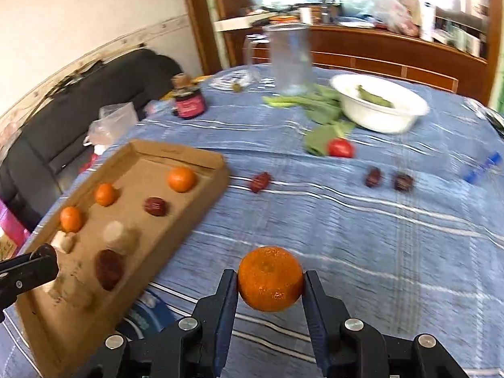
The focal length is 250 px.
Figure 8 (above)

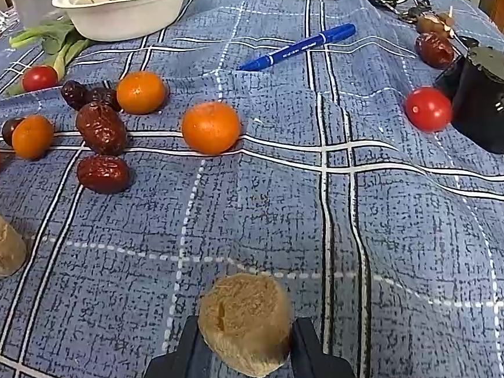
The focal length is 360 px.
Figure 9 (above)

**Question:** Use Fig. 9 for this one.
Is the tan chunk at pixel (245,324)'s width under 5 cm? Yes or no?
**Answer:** Yes

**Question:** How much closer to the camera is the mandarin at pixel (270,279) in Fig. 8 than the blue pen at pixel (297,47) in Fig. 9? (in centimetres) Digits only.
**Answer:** 15.4

